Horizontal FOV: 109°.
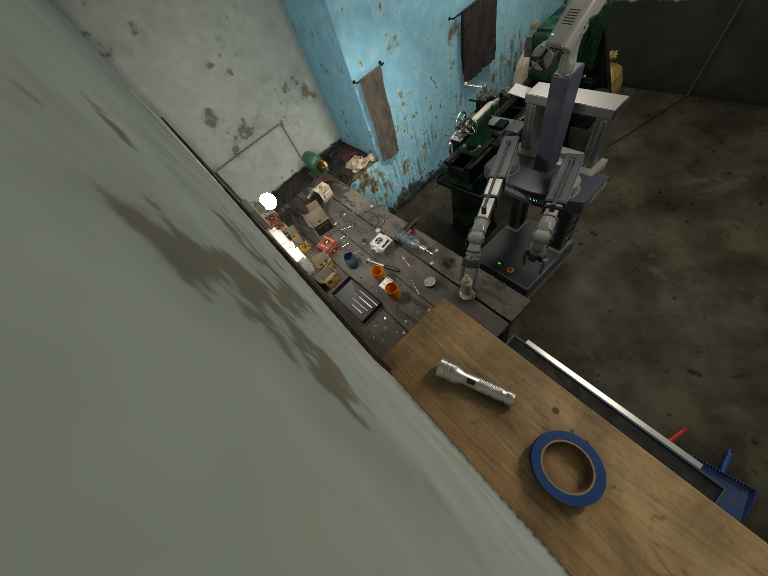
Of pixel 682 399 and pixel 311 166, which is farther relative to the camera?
pixel 311 166

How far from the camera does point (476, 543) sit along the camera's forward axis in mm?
124

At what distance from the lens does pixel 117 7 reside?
154.6 centimetres

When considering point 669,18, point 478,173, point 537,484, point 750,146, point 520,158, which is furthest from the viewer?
point 669,18

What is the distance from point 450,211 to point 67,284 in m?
3.01

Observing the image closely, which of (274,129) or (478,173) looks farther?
(274,129)

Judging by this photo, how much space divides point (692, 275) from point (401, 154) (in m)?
2.43

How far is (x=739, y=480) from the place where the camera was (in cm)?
141.3

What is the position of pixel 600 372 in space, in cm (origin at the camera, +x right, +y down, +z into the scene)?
(141.3, 55.1, 180.6)

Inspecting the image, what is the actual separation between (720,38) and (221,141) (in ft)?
13.86

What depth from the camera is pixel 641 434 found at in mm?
889

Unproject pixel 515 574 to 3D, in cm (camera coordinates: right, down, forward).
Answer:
(6.6, 14.5, 14.0)

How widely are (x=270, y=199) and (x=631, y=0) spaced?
3.88 m

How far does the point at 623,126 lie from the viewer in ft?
9.05

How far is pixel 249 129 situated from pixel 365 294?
1780 millimetres

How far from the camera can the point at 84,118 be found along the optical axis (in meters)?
0.13

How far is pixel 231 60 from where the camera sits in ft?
6.45

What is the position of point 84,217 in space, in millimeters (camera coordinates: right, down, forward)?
(-67, -16, 61)

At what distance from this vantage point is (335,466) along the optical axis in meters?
0.07

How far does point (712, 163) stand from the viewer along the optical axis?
229.9 cm

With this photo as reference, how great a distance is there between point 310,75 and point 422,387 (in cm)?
272.8

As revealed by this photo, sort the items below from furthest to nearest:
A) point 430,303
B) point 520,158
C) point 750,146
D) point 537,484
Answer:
point 750,146
point 520,158
point 430,303
point 537,484

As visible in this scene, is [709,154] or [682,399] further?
[709,154]
